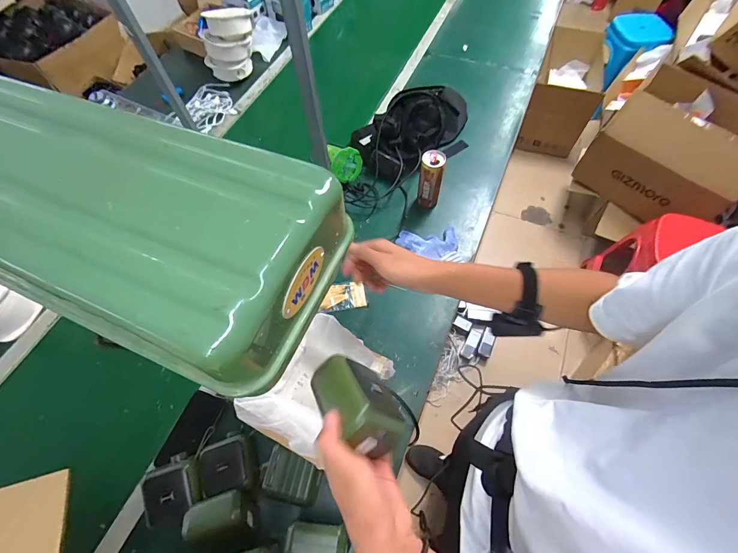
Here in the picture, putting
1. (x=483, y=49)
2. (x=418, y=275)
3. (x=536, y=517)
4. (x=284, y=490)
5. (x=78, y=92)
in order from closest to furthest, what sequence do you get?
(x=536, y=517) < (x=418, y=275) < (x=284, y=490) < (x=483, y=49) < (x=78, y=92)

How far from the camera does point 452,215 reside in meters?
0.90

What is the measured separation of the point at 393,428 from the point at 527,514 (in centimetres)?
16.5

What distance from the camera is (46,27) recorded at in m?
1.77

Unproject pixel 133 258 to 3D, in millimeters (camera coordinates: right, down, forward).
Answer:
(-126, -10, 185)

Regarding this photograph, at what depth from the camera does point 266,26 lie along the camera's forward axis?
130.3 cm

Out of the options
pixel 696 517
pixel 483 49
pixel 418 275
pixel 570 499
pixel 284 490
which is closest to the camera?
pixel 696 517

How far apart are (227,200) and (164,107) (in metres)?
1.10

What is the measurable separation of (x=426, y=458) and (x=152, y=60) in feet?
4.83

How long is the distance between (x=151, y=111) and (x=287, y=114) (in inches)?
19.17

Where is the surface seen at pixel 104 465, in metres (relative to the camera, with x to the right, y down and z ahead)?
(-0.513, 0.365, 0.671)

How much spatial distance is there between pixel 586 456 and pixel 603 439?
0.080ft

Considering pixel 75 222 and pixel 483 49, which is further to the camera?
pixel 483 49

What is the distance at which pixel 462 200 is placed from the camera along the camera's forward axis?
3.050ft

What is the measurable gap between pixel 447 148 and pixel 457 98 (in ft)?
0.59

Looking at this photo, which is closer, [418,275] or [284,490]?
[418,275]

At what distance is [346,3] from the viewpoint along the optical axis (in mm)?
1593

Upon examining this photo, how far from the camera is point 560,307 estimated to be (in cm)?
44.9

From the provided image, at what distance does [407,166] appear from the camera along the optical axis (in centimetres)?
93.6

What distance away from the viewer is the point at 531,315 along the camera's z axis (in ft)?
1.50

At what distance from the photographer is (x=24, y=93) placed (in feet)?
0.88

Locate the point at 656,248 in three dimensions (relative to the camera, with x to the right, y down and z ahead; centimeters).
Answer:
(111.3, -10.8, 134.4)

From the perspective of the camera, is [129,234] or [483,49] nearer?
[129,234]
